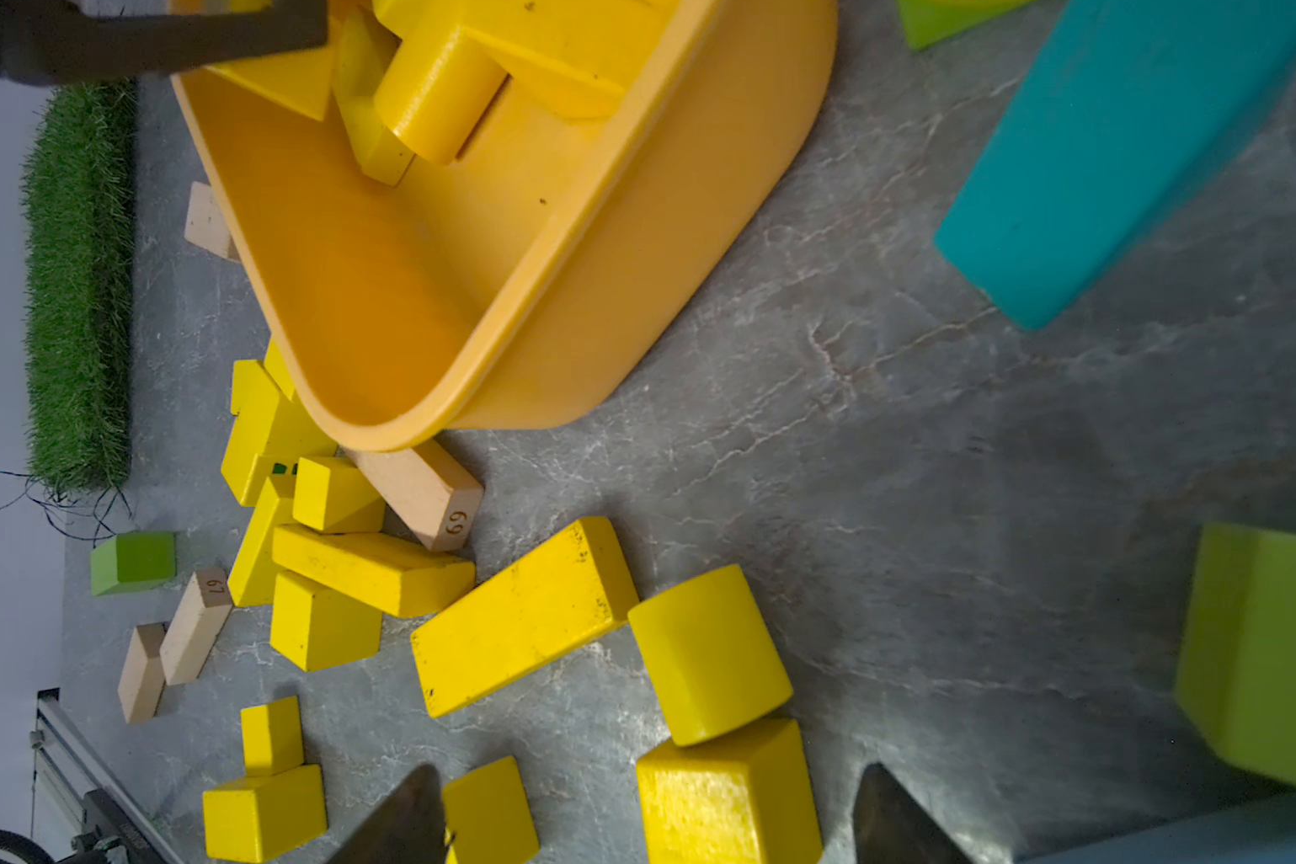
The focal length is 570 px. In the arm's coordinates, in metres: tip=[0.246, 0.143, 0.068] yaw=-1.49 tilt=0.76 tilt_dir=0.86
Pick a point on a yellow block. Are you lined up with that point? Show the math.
Yellow block: at (562, 596)
Going straight down, the gripper lands at: (723, 744)
Error right in the image ≈ -0.057 m
Error up in the image ≈ 0.023 m
Image right, in the arm's axes = (cos(yaw), sin(yaw)) = (cos(-1.49), sin(-1.49)) = (0.081, -0.997)
Image up, in the arm's axes = (-sin(yaw), cos(yaw)) = (0.997, 0.081)
Move = error right × image right + error up × image up = -0.057 × (0.081, -0.997) + 0.023 × (0.997, 0.081) = (0.018, 0.059) m
Goal = tip + move = (0.246, 0.143) + (0.018, 0.059) = (0.264, 0.202) m
Length of the move = √(0.018² + 0.059²) = 0.062 m
Lined up (within 0.02 m)? 0.062 ≥ 0.02, so no
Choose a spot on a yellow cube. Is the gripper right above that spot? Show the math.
Yellow cube: at (719, 677)
Going straight down, the gripper lands at: (723, 744)
Error right in the image ≈ -0.002 m
Error up in the image ≈ 0.012 m
Image right, in the arm's axes = (cos(yaw), sin(yaw)) = (cos(-1.49), sin(-1.49)) = (0.081, -0.997)
Image up, in the arm's axes = (-sin(yaw), cos(yaw)) = (0.997, 0.081)
Move = error right × image right + error up × image up = -0.002 × (0.081, -0.997) + 0.012 × (0.997, 0.081) = (0.012, 0.003) m
Goal = tip + move = (0.246, 0.143) + (0.012, 0.003) = (0.258, 0.146) m
Length of the move = √(0.012² + 0.003²) = 0.012 m
Lined up (within 0.02 m)? 0.012 < 0.02, so yes
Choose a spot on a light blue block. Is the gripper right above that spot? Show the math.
Light blue block: at (1152, 88)
Going straight down, the gripper lands at: (723, 744)
Error right in the image ≈ 0.071 m
Error up in the image ≈ 0.105 m
Image right, in the arm's axes = (cos(yaw), sin(yaw)) = (cos(-1.49), sin(-1.49)) = (0.081, -0.997)
Image up, in the arm's axes = (-sin(yaw), cos(yaw)) = (0.997, 0.081)
Move = error right × image right + error up × image up = 0.071 × (0.081, -0.997) + 0.105 × (0.997, 0.081) = (0.110, -0.062) m
Goal = tip + move = (0.246, 0.143) + (0.110, -0.062) = (0.356, 0.081) m
Length of the move = √(0.110² + (-0.062)²) = 0.126 m
Lined up (within 0.02 m)? 0.126 ≥ 0.02, so no
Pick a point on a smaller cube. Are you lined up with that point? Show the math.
Smaller cube: at (264, 814)
Going straight down, the gripper lands at: (723, 744)
Error right in the image ≈ -0.220 m
Error up in the image ≈ -0.077 m
Image right, in the arm's axes = (cos(yaw), sin(yaw)) = (cos(-1.49), sin(-1.49)) = (0.081, -0.997)
Image up, in the arm's axes = (-sin(yaw), cos(yaw)) = (0.997, 0.081)
Move = error right × image right + error up × image up = -0.220 × (0.081, -0.997) + (-0.077) × (0.997, 0.081) = (-0.095, 0.213) m
Goal = tip + move = (0.246, 0.143) + (-0.095, 0.213) = (0.151, 0.356) m
Length of the move = √((-0.095)² + 0.213²) = 0.233 m
Lined up (within 0.02 m)? 0.233 ≥ 0.02, so no
